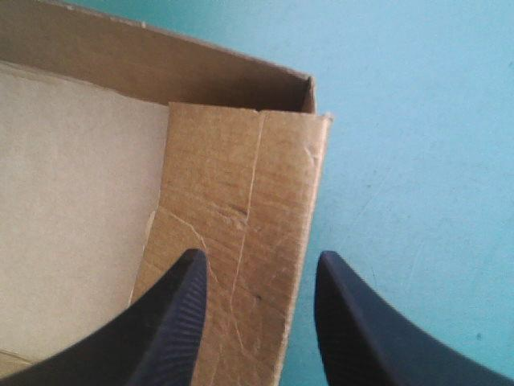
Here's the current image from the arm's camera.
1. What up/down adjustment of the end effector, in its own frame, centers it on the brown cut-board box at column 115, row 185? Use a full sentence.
For the arm to point straight at the brown cut-board box at column 115, row 185, its up/down shift in the gripper's frame is 2.1cm down.
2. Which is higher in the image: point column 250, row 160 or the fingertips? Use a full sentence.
In the image, point column 250, row 160 appears higher than the fingertips.
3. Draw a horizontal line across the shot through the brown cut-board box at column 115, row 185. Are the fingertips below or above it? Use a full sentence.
The fingertips appear below the brown cut-board box at column 115, row 185 in the shot.
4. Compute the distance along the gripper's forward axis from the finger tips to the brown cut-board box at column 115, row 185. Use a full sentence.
The approach depth from the fingertips to the brown cut-board box at column 115, row 185 is about 12.6cm.
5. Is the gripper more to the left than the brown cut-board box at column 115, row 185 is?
nope
